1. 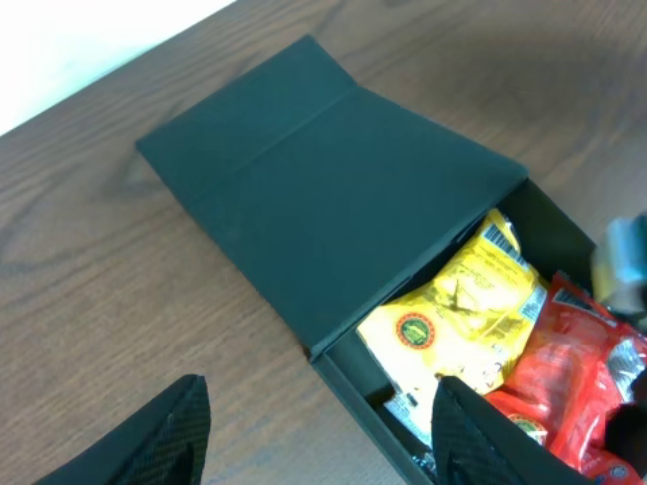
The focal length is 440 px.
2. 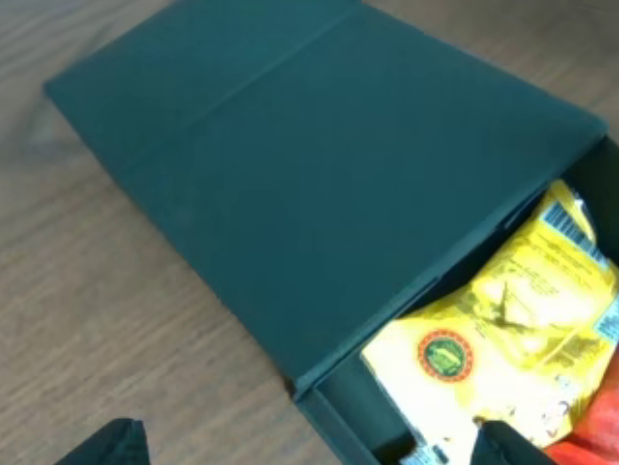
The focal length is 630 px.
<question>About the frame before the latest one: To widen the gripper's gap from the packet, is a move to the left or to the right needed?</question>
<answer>left</answer>
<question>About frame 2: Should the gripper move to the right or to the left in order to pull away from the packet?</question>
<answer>left</answer>
